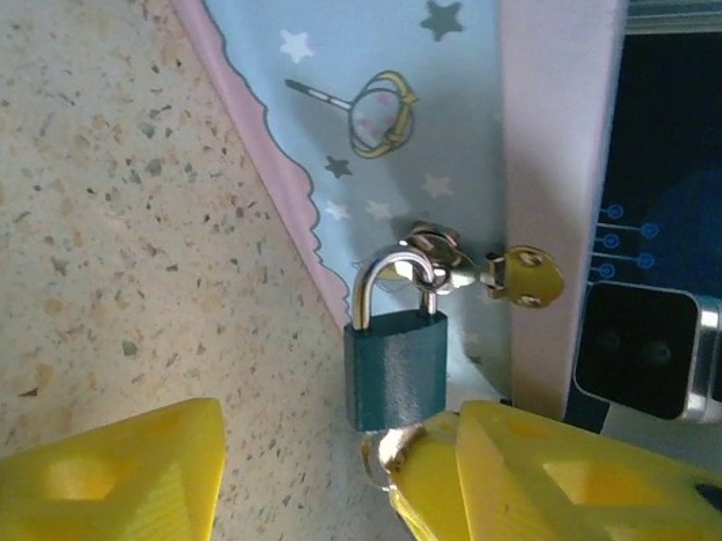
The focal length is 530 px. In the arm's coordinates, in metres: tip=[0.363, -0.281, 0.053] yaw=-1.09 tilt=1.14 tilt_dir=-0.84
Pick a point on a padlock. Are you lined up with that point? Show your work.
Padlock: pixel (394, 349)
Going straight down, the gripper lands at: (165, 375)
Offset right in the image ≈ 0.025 m
Offset up in the image ≈ 0.004 m
Image right, in the arm's axes = (cos(yaw), sin(yaw)) = (cos(-1.09), sin(-1.09)) = (0.462, -0.887)
Image up, in the arm's axes = (-sin(yaw), cos(yaw)) = (0.887, 0.462)
Move = offset right * image right + offset up * image up = 0.025 * (0.462, -0.887) + 0.004 * (0.887, 0.462) = (0.015, -0.020) m
Target = tip + move = (0.363, -0.281) + (0.015, -0.020) = (0.378, -0.301) m
Length of the move = sqrt(0.015^2 + (-0.020)^2) = 0.025 m
Lined up (within 0.02 m)? 0.025 >= 0.02, so no
